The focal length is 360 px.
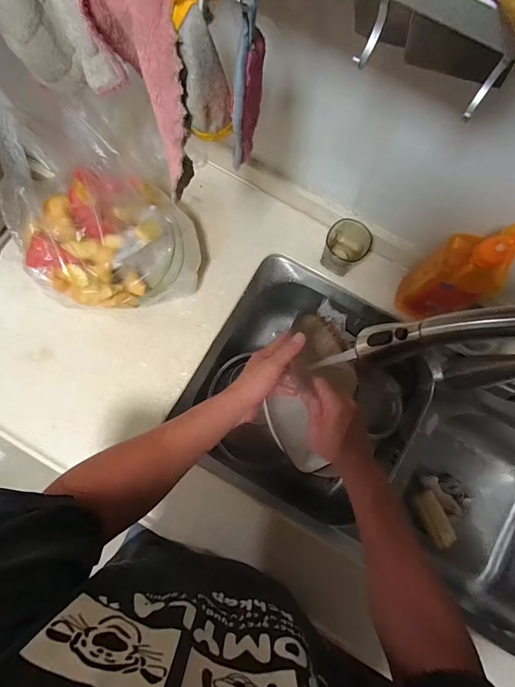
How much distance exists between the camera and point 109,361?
634mm

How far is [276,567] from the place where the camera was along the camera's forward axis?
0.59m

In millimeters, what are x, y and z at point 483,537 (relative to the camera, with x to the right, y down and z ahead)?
(482, 414, 772)

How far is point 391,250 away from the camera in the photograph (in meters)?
0.66

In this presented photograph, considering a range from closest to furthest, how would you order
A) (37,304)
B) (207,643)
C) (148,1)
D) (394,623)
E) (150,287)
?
(148,1) → (207,643) → (394,623) → (150,287) → (37,304)

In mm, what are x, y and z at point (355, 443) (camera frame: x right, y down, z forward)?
(130, 132, 482)

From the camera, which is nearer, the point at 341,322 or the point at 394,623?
the point at 394,623

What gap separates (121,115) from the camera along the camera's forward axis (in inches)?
24.92

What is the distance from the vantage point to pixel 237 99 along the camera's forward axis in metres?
0.31

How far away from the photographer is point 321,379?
503mm

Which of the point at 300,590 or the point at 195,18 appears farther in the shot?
the point at 300,590

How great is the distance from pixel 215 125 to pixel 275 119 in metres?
0.24

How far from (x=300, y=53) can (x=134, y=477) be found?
0.51m

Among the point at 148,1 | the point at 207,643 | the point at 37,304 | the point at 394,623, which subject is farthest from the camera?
the point at 37,304

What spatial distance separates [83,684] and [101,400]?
0.46 meters

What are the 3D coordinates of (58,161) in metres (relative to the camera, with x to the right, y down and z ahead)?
(-0.292, -0.268, 0.541)

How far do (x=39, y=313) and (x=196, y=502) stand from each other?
430mm

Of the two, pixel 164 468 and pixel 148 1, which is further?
pixel 164 468

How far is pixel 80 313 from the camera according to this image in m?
0.64

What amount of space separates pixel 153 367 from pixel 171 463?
260mm

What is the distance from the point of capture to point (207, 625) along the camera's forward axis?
317 millimetres

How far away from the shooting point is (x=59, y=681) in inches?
7.77

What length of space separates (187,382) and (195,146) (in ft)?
1.42
